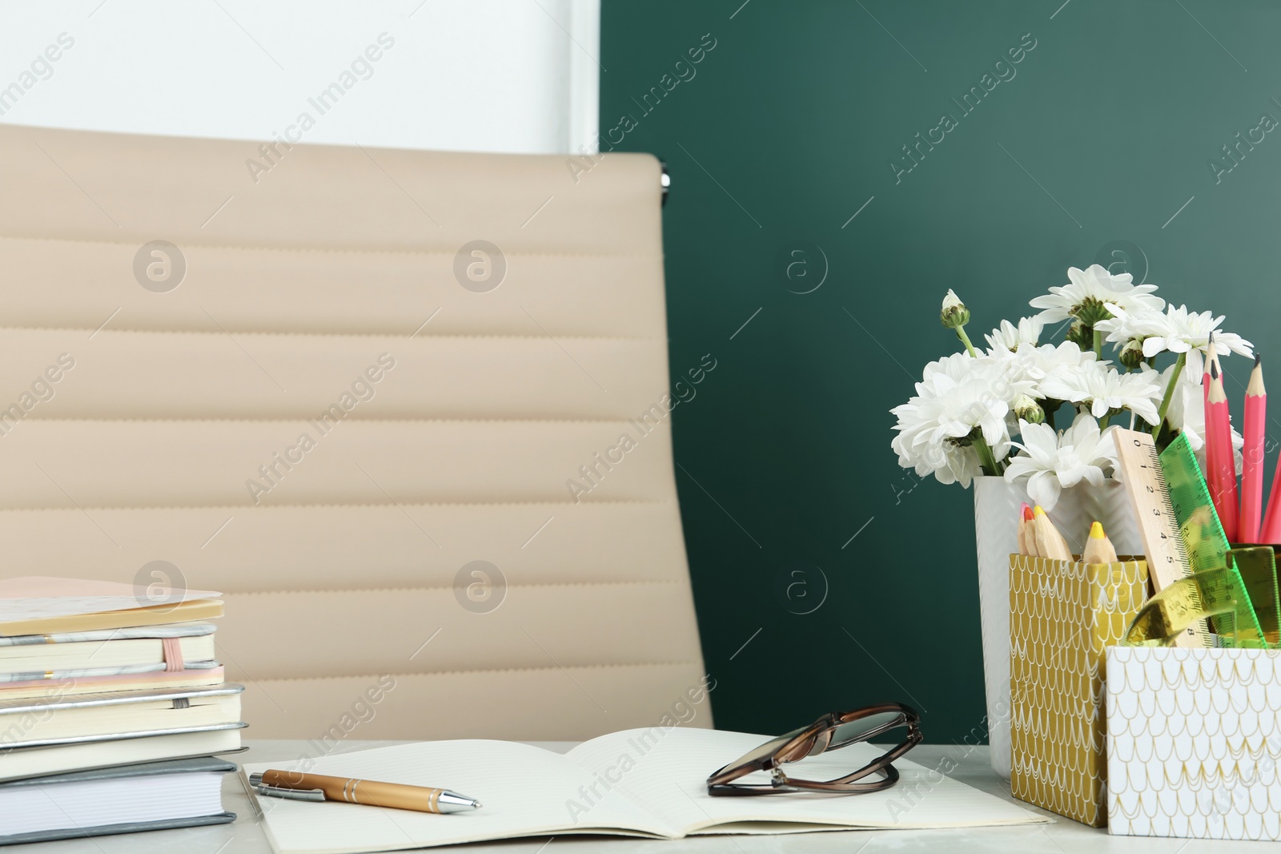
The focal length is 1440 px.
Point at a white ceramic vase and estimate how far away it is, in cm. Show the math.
Location: (997, 572)
Edge pixels: (992, 767), (1063, 490)
Apparent size = sqrt((1063 - 992)**2 + (767 - 490)**2) = 286 px
Actual size ~ 18.4 cm
Depth = focal length * actual size / apparent size = 1440 * 18.4 / 286 = 92.6 cm
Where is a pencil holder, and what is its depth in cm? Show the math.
Location: (1063, 677)
Edge pixels: (1054, 811), (1074, 561)
Apparent size = sqrt((1074 - 1054)**2 + (811 - 561)**2) = 251 px
Actual size ~ 14.1 cm
Depth = focal length * actual size / apparent size = 1440 * 14.1 / 251 = 80.9 cm
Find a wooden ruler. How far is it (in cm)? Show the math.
Location: (1157, 521)
Edge pixels: (1129, 431), (1195, 644)
Apparent size = sqrt((1195 - 1129)**2 + (644 - 431)**2) = 223 px
Actual size ~ 12.8 cm
Depth = focal length * actual size / apparent size = 1440 * 12.8 / 223 = 82.7 cm
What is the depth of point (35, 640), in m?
0.728
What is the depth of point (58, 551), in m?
1.248
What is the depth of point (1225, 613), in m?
0.800
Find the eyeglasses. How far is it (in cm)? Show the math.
Location: (825, 741)
Edge pixels: (708, 785), (917, 728)
Apparent size = sqrt((917 - 708)**2 + (785 - 728)**2) = 217 px
Actual size ~ 12.7 cm
Depth = focal length * actual size / apparent size = 1440 * 12.7 / 217 = 84.3 cm
